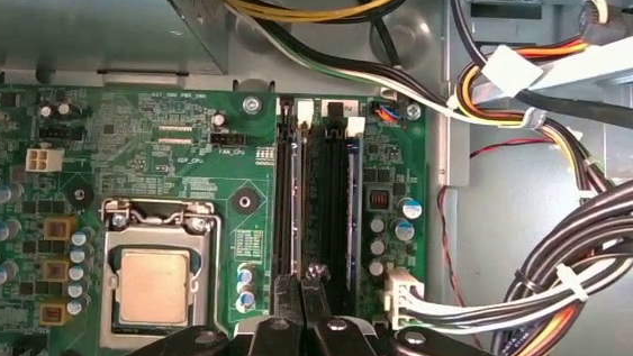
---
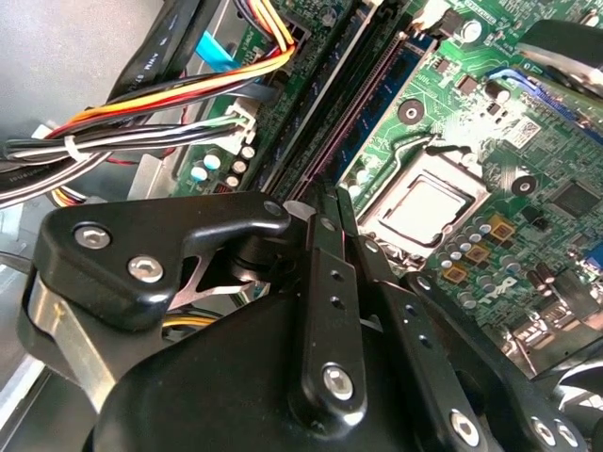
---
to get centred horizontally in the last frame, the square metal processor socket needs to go left.
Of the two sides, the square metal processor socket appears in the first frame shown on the left.
